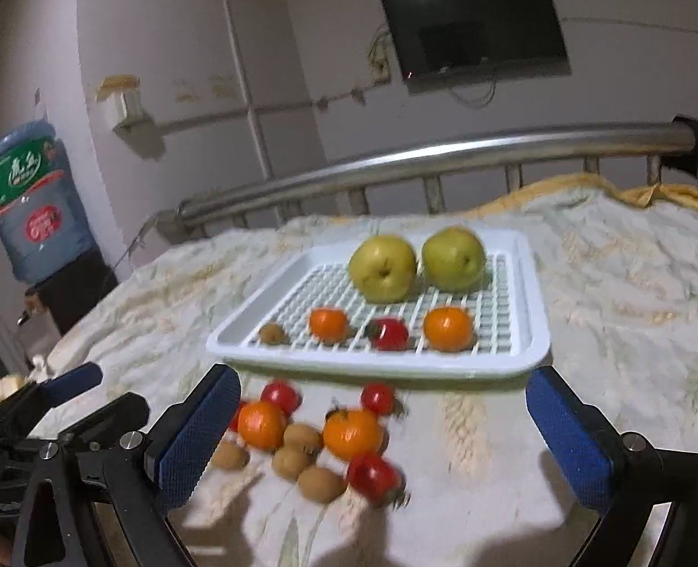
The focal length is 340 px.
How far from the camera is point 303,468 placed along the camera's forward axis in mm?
197

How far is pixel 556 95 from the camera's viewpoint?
1.14m

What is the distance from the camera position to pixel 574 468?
0.213 ft

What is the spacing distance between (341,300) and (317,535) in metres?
0.27

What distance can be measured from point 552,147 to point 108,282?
3.407ft

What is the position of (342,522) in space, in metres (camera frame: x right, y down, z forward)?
(-0.007, 0.140, 0.167)

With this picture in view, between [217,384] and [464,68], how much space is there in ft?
5.00

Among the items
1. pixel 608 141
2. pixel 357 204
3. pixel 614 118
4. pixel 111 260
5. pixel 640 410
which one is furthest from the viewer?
pixel 614 118

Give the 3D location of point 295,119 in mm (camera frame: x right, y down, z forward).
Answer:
(-255, -743, 1438)

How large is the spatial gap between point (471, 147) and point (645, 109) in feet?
4.44

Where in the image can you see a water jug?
(33, 209)

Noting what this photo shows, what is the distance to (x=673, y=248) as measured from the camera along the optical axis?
0.27 metres

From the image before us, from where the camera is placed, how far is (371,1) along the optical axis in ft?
3.90

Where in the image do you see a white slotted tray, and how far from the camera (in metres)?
(536,309), 0.245 metres

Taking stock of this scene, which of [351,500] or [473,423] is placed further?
[473,423]

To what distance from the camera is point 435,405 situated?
0.764ft

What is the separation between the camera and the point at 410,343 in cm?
29.1

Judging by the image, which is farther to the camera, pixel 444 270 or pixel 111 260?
pixel 111 260

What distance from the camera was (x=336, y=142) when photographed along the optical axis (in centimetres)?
163.2
